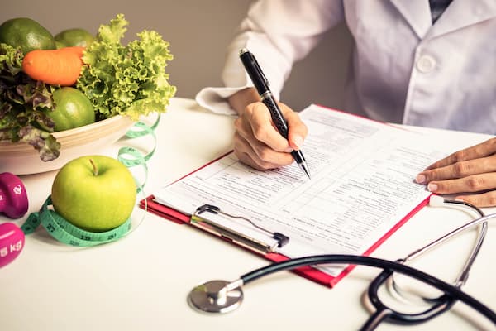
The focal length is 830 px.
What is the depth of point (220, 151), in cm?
82.8
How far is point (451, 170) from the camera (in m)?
0.755
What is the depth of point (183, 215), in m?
0.706
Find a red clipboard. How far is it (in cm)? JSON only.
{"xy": [276, 256], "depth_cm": 65.8}
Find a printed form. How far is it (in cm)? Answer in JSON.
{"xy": [331, 194], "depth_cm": 73.4}
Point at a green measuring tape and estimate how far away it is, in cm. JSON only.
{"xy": [83, 235], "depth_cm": 66.8}
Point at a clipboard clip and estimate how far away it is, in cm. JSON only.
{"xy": [235, 233], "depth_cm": 67.7}
